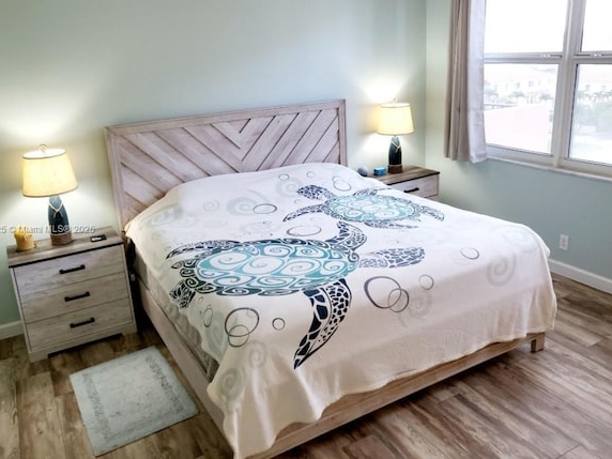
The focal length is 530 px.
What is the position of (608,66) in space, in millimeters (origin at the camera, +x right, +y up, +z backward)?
(1813, 976, -3181)

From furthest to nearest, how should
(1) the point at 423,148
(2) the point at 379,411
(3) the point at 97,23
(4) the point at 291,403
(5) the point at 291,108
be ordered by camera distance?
(1) the point at 423,148, (5) the point at 291,108, (3) the point at 97,23, (2) the point at 379,411, (4) the point at 291,403

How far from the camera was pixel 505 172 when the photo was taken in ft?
13.0

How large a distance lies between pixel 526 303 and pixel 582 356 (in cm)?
50

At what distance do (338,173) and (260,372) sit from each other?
2.12 meters

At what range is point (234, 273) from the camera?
93.5 inches

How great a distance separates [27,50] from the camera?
2.98 m

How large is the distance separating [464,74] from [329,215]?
5.41ft

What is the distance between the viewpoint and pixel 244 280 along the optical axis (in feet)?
7.48

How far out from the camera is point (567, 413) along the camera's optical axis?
2.34m

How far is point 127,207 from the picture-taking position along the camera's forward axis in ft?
11.1

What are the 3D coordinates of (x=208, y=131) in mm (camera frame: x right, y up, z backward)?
(-661, 664, -3533)

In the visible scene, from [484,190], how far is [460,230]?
5.26ft

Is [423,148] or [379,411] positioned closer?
[379,411]

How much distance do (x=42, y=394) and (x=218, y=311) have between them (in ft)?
4.27

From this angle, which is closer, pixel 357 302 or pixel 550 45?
pixel 357 302

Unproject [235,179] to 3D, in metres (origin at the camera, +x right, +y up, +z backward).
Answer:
(-0.47, 0.34, -3.49)

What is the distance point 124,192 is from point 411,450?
2.30m

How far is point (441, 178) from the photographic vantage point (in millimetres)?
4551

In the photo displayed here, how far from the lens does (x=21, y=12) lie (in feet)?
9.59

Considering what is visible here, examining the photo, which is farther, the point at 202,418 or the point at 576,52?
the point at 576,52

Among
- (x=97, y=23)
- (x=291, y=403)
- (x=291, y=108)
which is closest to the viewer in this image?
(x=291, y=403)

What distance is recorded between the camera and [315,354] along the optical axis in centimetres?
202
